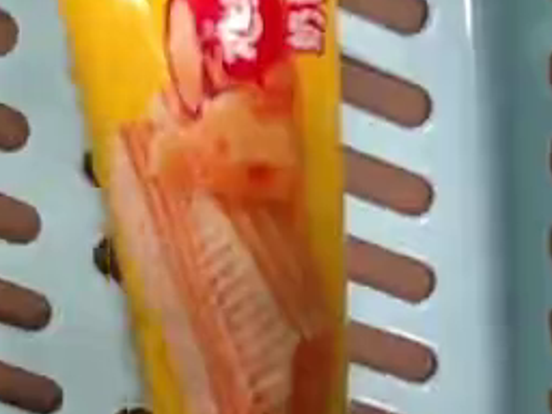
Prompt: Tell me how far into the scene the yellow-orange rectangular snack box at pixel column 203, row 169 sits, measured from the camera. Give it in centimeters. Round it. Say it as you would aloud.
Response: Eight centimetres.

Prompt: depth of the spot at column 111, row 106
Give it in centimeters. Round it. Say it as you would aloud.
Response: Eight centimetres.

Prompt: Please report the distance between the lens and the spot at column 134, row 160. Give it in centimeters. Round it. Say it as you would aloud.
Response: Eight centimetres.

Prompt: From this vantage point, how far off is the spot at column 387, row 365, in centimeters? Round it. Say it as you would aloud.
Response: Twenty-one centimetres.

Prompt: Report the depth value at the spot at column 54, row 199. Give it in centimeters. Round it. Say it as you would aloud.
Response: Twenty centimetres.

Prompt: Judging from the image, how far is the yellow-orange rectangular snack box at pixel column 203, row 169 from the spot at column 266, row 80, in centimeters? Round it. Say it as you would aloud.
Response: One centimetre.

